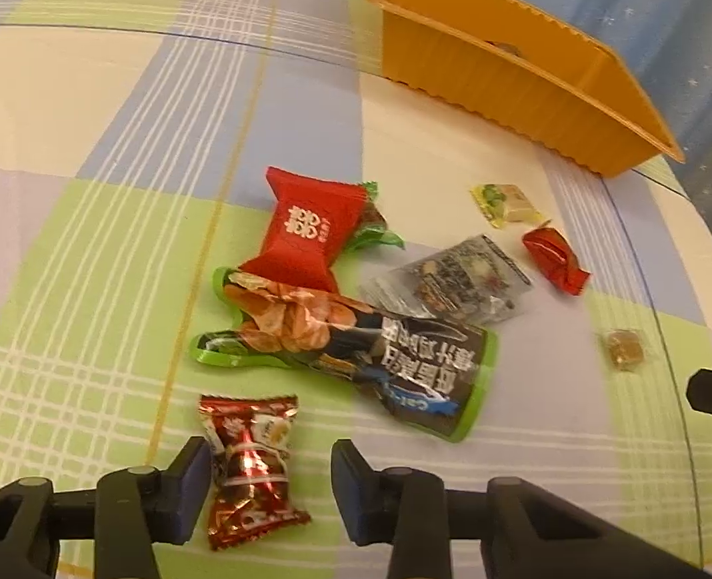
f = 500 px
Check whether the distance from the camera to the yellow-green candy at pixel (505, 203) exceeds 17 centimetres. True or false? -> True.
Along the viewing direction, how far away is the small red candy at pixel (555, 257) (centimeters)? -> Roughly 27.4 centimetres.
Given 10 centimetres, is pixel (587, 479) nearer the camera than that? True or false? -> False.
What is the distance between the red packet at pixel (305, 230) and the long green-and-black snack bag at pixel (355, 360), measured point to point (centimeters)? -> Roughly 6.2 centimetres.
The long green-and-black snack bag at pixel (355, 360) or the red packet at pixel (305, 230), which one's closer? -> The long green-and-black snack bag.
